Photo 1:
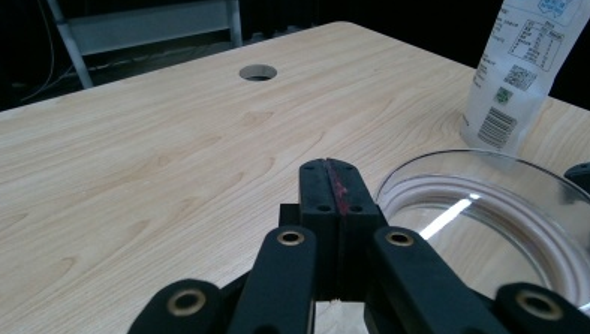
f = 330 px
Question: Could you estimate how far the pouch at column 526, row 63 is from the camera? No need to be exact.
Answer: 260 mm

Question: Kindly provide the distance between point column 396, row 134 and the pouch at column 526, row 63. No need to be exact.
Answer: 120 mm

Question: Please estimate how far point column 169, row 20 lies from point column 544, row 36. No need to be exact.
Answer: 1553 mm

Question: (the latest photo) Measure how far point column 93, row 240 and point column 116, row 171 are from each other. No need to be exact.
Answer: 72 mm

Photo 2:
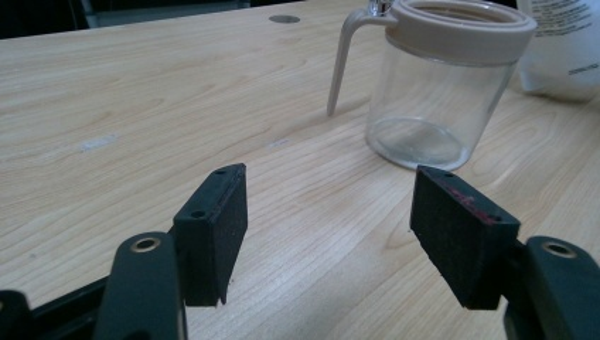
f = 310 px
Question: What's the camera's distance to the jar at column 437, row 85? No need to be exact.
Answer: 174 mm

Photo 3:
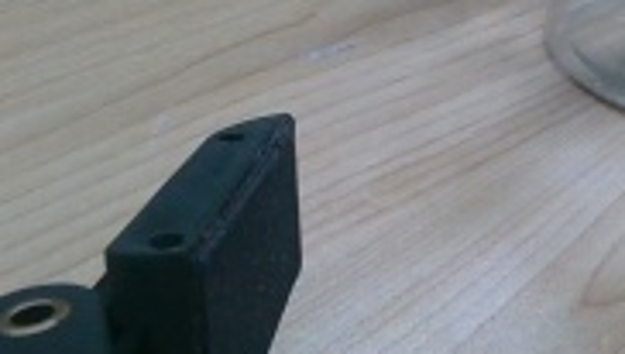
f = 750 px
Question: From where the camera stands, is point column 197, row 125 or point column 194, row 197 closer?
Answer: point column 194, row 197

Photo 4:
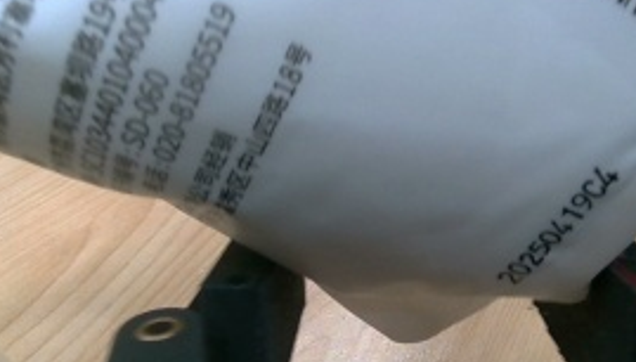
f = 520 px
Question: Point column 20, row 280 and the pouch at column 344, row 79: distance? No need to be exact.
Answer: 195 mm

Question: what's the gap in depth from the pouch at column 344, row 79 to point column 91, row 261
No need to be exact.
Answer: 148 mm

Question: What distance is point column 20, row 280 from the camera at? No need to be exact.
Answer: 215 mm

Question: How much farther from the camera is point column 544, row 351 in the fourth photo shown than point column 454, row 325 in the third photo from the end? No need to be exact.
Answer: 21 mm

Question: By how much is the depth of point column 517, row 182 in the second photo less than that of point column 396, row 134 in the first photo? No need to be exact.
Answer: 125 mm

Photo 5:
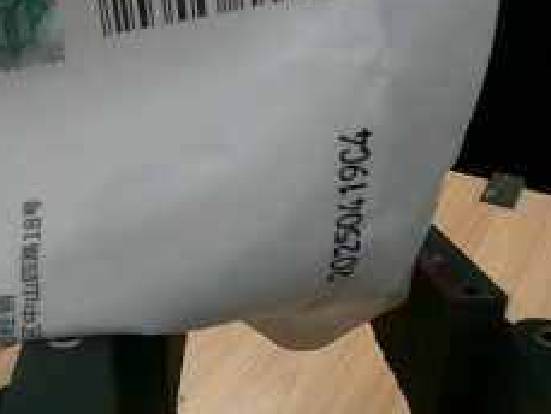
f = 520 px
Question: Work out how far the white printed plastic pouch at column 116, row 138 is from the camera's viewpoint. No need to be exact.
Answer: 63 mm

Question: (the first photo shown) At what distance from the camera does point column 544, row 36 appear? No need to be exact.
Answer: 246 mm

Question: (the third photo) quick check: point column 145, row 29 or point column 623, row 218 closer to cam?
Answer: point column 623, row 218

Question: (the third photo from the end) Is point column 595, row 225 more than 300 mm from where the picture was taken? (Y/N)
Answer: N

